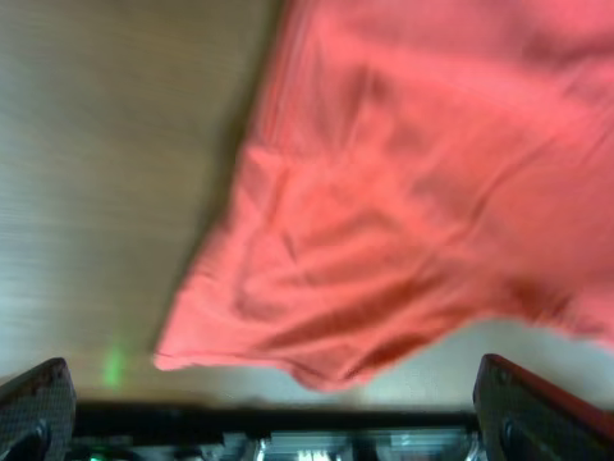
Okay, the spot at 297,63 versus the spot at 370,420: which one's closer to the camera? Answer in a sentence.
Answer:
Pretty sure it's the spot at 297,63.
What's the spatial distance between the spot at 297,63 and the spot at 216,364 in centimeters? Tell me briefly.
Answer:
21.8 cm or so.
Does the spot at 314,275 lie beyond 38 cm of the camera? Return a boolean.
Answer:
False
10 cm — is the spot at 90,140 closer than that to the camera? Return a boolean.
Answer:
False
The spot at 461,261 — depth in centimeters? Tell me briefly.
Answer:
24.6 cm from the camera.
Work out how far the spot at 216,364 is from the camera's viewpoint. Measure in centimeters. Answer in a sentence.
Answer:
I'd estimate 29.0 cm.
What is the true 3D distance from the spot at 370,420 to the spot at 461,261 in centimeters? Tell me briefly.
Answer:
Looks like 23.6 cm.
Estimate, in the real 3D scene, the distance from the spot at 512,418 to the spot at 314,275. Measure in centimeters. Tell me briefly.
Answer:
About 15.6 cm apart.
